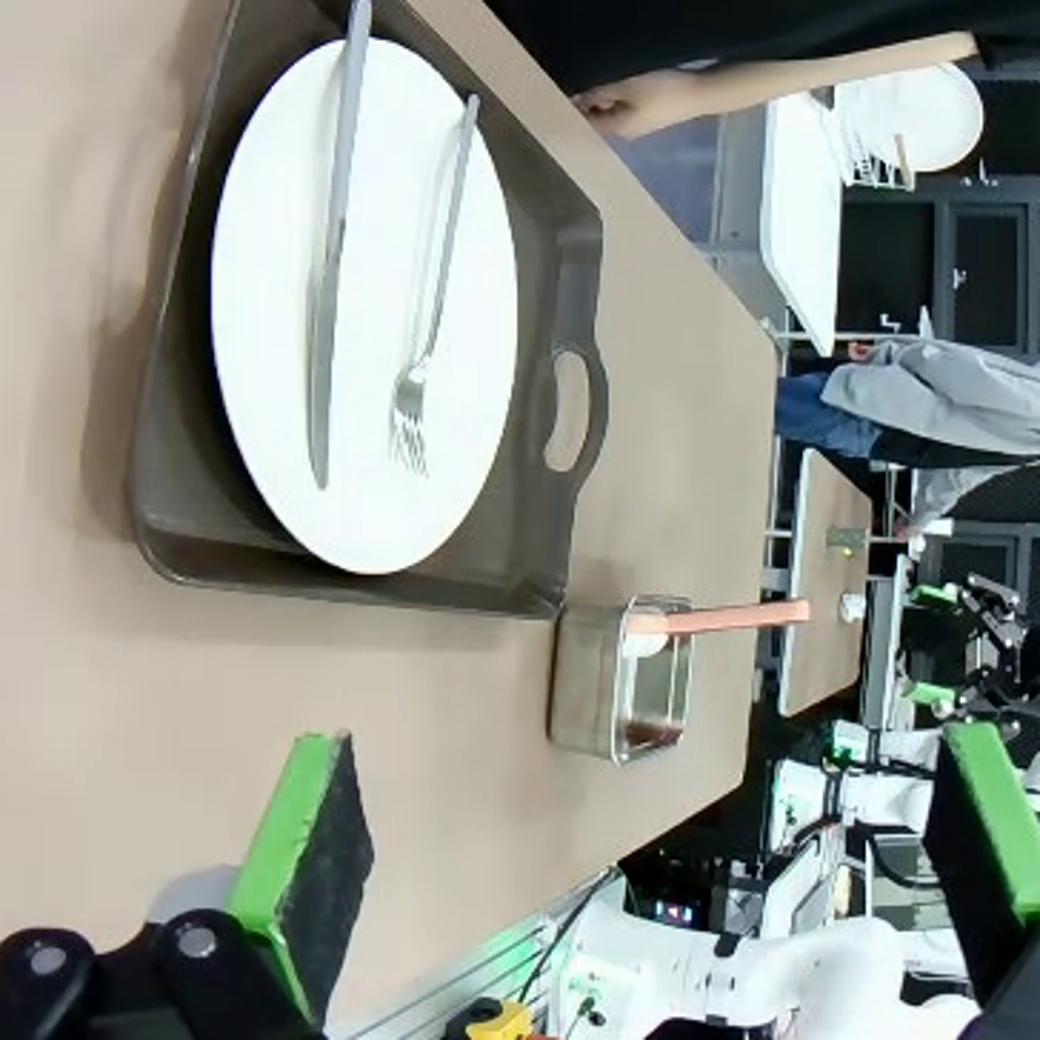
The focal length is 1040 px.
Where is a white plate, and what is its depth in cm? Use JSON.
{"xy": [381, 521], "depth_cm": 49.5}
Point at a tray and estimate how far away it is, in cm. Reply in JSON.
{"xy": [210, 530], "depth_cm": 40.4}
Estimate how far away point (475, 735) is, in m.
0.630
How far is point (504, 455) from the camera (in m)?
0.646
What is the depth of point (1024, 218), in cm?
434.0
